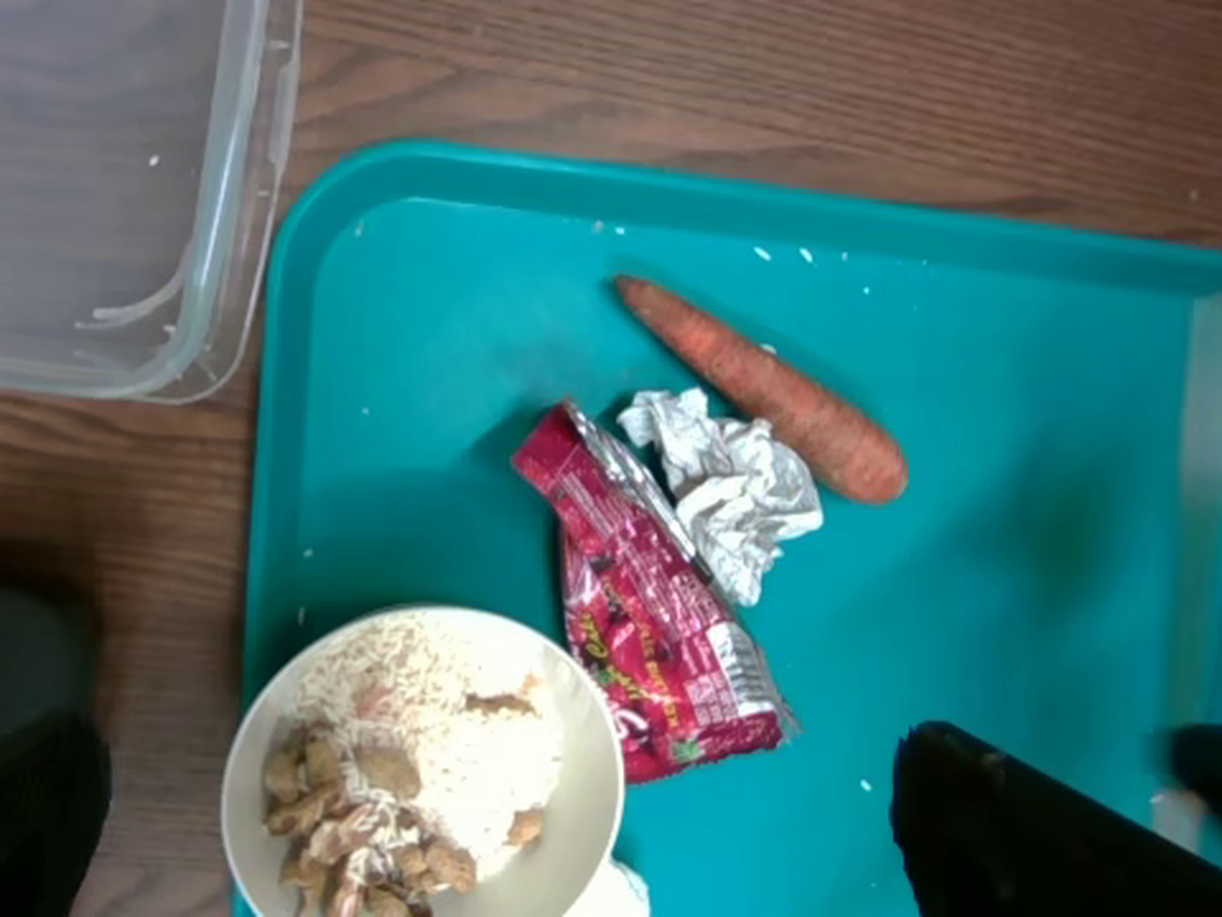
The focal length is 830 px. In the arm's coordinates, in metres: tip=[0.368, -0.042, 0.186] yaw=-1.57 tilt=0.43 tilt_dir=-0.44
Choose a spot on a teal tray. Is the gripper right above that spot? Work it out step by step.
Teal tray: pixel (1042, 607)
Where the gripper would land: (393, 521)
Offset right in the image ≈ 0.262 m
Offset up in the image ≈ -0.039 m
Image right, in the arm's axes = (cos(yaw), sin(yaw)) = (cos(-1.57), sin(-1.57)) = (0.001, -1.000)
Image up, in the arm's axes = (-sin(yaw), cos(yaw)) = (1.000, 0.001)
Move = offset right × image right + offset up × image up = 0.262 × (0.001, -1.000) + (-0.039) × (1.000, 0.001) = (-0.039, -0.262) m
New position = tip + move = (0.368, -0.042) + (-0.039, -0.262) = (0.329, -0.304) m
Length of the move = √((-0.039)² + (-0.262)²) = 0.265 m
Lined up (within 0.02 m)? 0.265 ≥ 0.02, so no
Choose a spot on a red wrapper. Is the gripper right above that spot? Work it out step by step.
Red wrapper: pixel (663, 645)
Where the gripper would land: (393, 521)
Offset right in the image ≈ 0.085 m
Offset up in the image ≈ -0.037 m
Image right, in the arm's axes = (cos(yaw), sin(yaw)) = (cos(-1.57), sin(-1.57)) = (0.001, -1.000)
Image up, in the arm's axes = (-sin(yaw), cos(yaw)) = (1.000, 0.001)
Move = offset right × image right + offset up × image up = 0.085 × (0.001, -1.000) + (-0.037) × (1.000, 0.001) = (-0.037, -0.085) m
New position = tip + move = (0.368, -0.042) + (-0.037, -0.085) = (0.331, -0.127) m
Length of the move = √((-0.037)² + (-0.085)²) = 0.093 m
Lined up (within 0.02 m)? 0.093 ≥ 0.02, so no
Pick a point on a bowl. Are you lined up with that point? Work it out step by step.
Bowl: pixel (543, 880)
Where the gripper would land: (393, 521)
Offset right in the image ≈ 0.046 m
Offset up in the image ≈ -0.112 m
Image right, in the arm's axes = (cos(yaw), sin(yaw)) = (cos(-1.57), sin(-1.57)) = (0.001, -1.000)
Image up, in the arm's axes = (-sin(yaw), cos(yaw)) = (1.000, 0.001)
Move = offset right × image right + offset up × image up = 0.046 × (0.001, -1.000) + (-0.112) × (1.000, 0.001) = (-0.112, -0.046) m
New position = tip + move = (0.368, -0.042) + (-0.112, -0.046) = (0.256, -0.088) m
Length of the move = √((-0.112)² + (-0.046)²) = 0.121 m
Lined up (within 0.02 m)? 0.121 ≥ 0.02, so no
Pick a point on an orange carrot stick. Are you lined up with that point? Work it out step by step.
Orange carrot stick: pixel (843, 444)
Where the gripper would land: (393, 521)
Offset right in the image ≈ 0.149 m
Offset up in the image ≈ 0.028 m
Image right, in the arm's axes = (cos(yaw), sin(yaw)) = (cos(-1.57), sin(-1.57)) = (0.001, -1.000)
Image up, in the arm's axes = (-sin(yaw), cos(yaw)) = (1.000, 0.001)
Move = offset right × image right + offset up × image up = 0.149 × (0.001, -1.000) + 0.028 × (1.000, 0.001) = (0.028, -0.149) m
New position = tip + move = (0.368, -0.042) + (0.028, -0.149) = (0.396, -0.191) m
Length of the move = √(0.028² + (-0.149)²) = 0.152 m
Lined up (within 0.02 m)? 0.152 ≥ 0.02, so no
